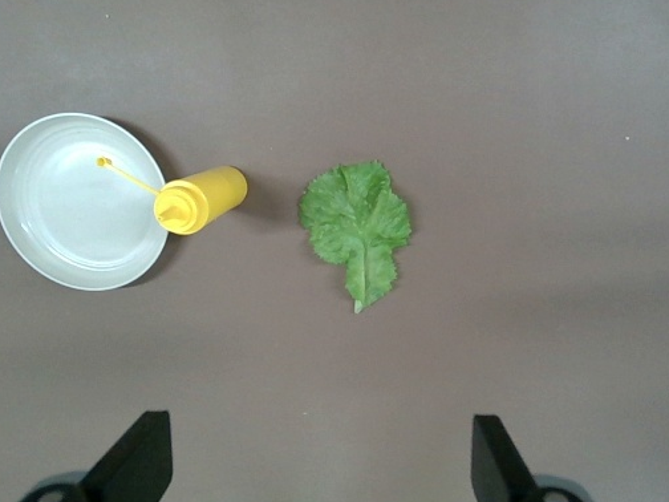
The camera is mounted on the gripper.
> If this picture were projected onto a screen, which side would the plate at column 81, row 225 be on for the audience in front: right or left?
Left
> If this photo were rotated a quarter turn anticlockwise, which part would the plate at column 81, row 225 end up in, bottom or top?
Bottom
